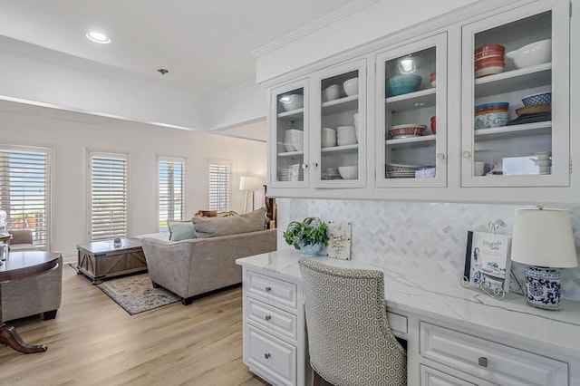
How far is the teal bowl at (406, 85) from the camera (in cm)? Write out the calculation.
Opposite edges: (385, 87), (422, 80)
Physical span ≈ 20.6 cm
Span in pixels = √((422 − 385)² + (87 − 80)²) = 38 px
Focal length ≈ 310 px
Distance = focal length × physical span / span in pixels = 310 × 20.6 / 38 = 168.1 cm
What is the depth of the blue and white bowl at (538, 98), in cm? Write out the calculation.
Opposite edges: (521, 101), (551, 96)
Physical span ≈ 13.2 cm
Span in pixels = √((551 − 521)² + (101 − 96)²) = 30 px
Distance = focal length × physical span / span in pixels = 310 × 13.2 / 30 = 136.4 cm
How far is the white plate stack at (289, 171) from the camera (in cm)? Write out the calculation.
Opposite edges: (278, 172), (303, 172)
Physical span ≈ 19.2 cm
Span in pixels = 303 − 278 = 25 px
Distance = focal length × physical span / span in pixels = 310 × 19.2 / 25 = 238.1 cm
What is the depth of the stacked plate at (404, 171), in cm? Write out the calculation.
Opposite edges: (385, 166), (419, 168)
Physical span ≈ 19.1 cm
Span in pixels = √((419 − 385)² + (168 − 166)²) = 34 px
Distance = focal length × physical span / span in pixels = 310 × 19.1 / 34 = 174.1 cm
